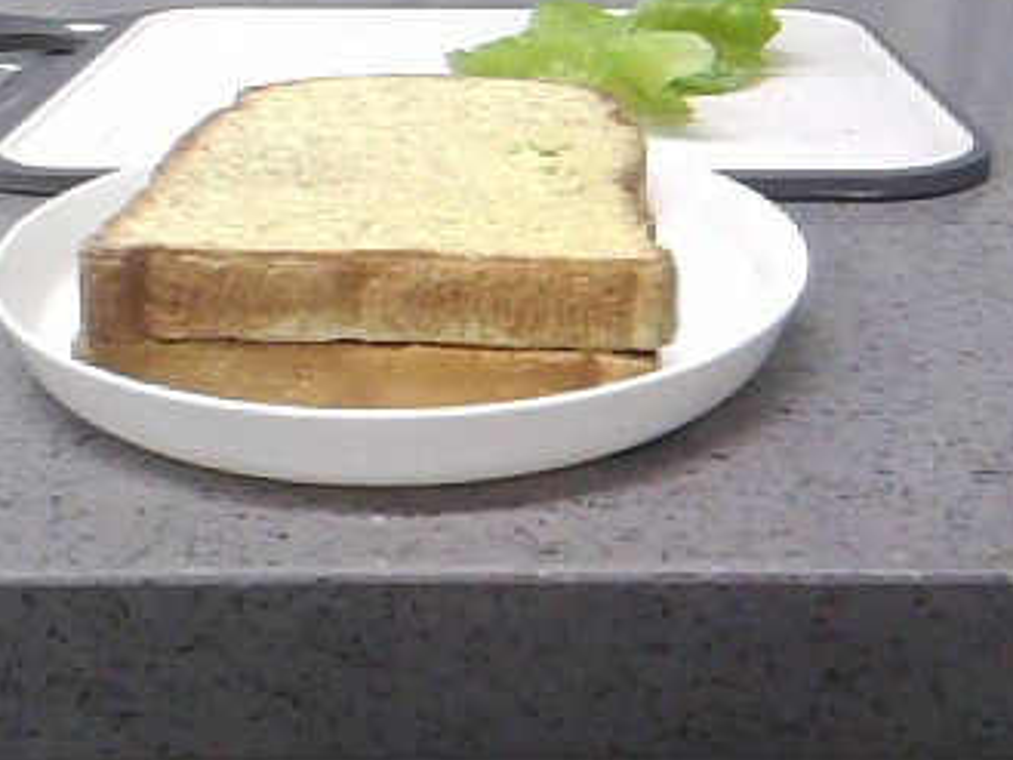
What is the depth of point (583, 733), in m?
0.27
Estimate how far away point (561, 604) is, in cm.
26.1
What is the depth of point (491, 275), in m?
0.29
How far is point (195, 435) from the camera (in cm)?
27.6
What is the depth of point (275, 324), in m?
0.29
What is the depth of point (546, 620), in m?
0.26
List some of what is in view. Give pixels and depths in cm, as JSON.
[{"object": "green lettuce leaf", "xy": [709, 32], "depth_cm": 53.4}, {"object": "white round plate", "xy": [731, 260], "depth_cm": 37.5}]
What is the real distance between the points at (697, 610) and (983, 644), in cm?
5.1
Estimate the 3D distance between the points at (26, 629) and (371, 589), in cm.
6.0
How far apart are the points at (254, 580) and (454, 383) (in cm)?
5.8
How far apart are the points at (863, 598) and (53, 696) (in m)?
0.14
